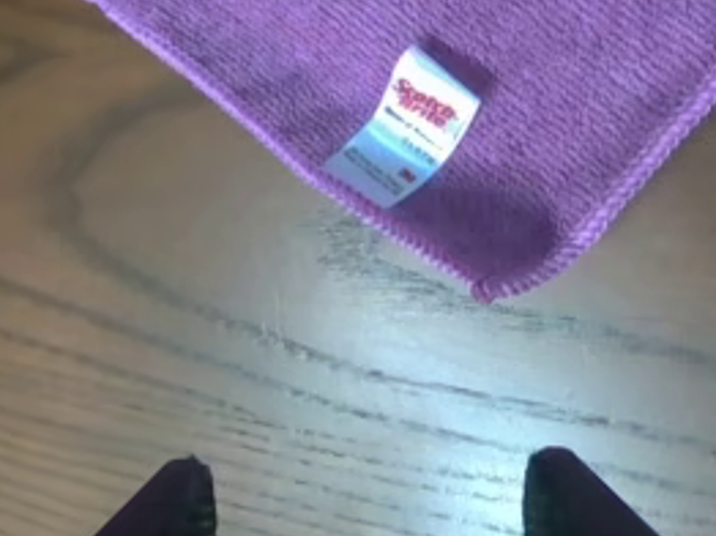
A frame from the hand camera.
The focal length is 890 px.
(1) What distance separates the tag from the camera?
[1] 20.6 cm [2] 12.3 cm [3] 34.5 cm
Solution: 1
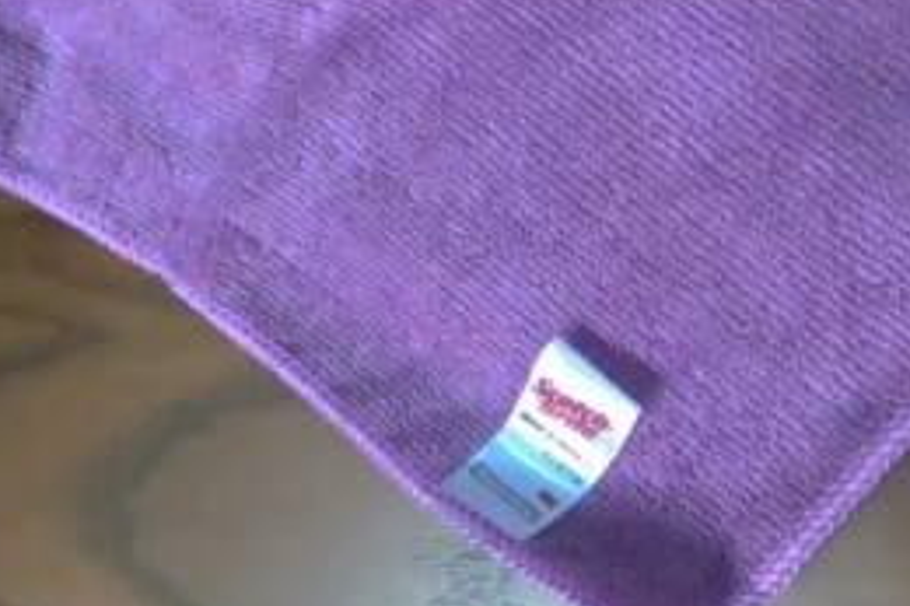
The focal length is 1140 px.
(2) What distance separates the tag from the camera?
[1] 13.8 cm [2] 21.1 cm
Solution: 2
